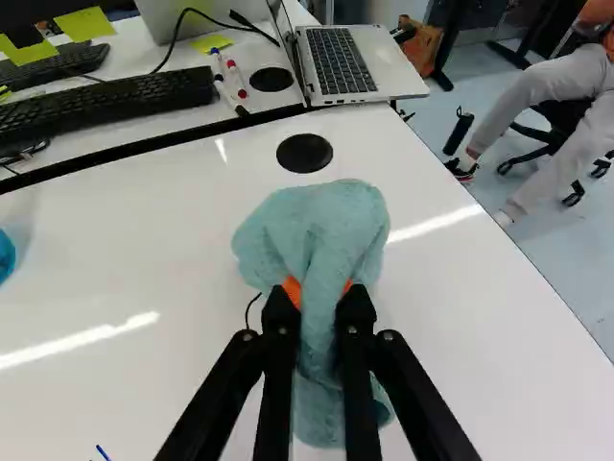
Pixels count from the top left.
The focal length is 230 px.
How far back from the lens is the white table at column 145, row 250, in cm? ~28.5 centimetres
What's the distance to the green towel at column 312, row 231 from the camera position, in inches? ~5.2 inches
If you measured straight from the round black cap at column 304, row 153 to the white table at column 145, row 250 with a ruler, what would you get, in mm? ~259 millimetres
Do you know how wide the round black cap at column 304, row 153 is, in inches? ~3.5 inches
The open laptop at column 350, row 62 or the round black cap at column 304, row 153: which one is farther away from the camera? The open laptop
